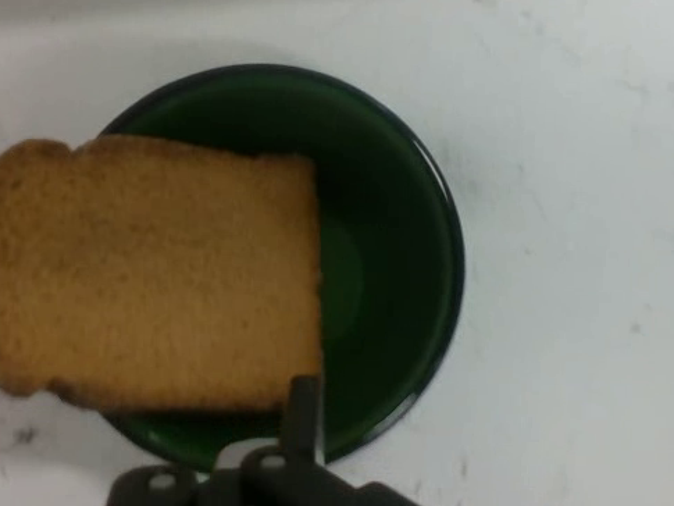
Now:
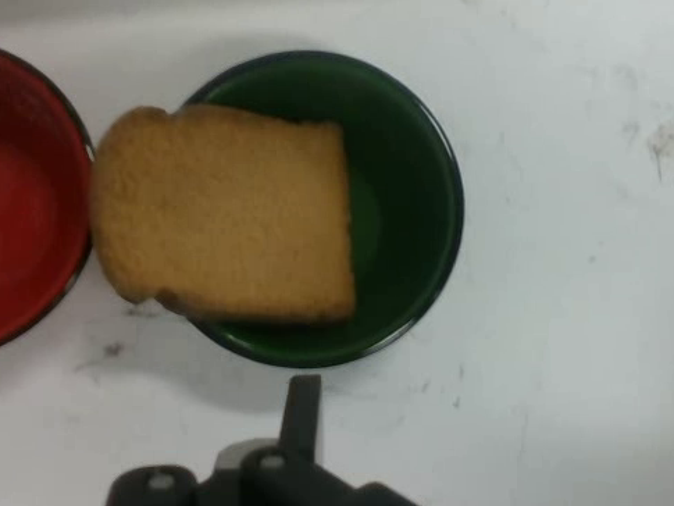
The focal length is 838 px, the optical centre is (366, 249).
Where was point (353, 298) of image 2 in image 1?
[322, 380]
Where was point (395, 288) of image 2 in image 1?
[375, 370]
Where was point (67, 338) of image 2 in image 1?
out of view
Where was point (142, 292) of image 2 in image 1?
[23, 385]
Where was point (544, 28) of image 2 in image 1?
[577, 33]
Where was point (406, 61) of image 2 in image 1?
[401, 75]
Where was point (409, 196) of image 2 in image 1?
[397, 249]
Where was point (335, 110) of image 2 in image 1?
[303, 139]
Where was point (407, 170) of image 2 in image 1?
[394, 216]
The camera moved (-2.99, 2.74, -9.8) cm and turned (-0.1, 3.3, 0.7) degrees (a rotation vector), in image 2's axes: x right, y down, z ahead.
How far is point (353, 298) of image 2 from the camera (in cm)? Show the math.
Same point in image 1: (322, 380)
Lens distortion: small
Corrected for the turn = (322, 380) rotated by (0.1, -3.3, -0.7) degrees = (275, 380)
Disparity in y = 380 − 298 = 82 px
Pixels from centre = 380 − 249 = 131 px
Depth = (focal length × move down − pixels from centre × move ahead) ÷ disparity = (838 × 2.74 − 131 × (-9.8)) ÷ 82 = (2296.12 − (-1283.8)) ÷ 82 = 3579.92 ÷ 82 = 43.7 cm
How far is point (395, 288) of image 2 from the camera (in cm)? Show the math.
Same point in image 1: (375, 370)
Lens distortion: small
Corrected for the turn = (375, 370) rotated by (0.1, -3.3, -0.7) degrees = (328, 369)
Disparity in y = 369 − 288 = 81 px
Pixels from centre = 369 − 249 = 120 px
Depth = (focal length × move down − pixels from centre × move ahead) ÷ disparity = (838 × 2.74 − 120 × (-9.8)) ÷ 81 = (2296.12 − (-1176)) ÷ 81 = 3472.12 ÷ 81 = 42.9 cm
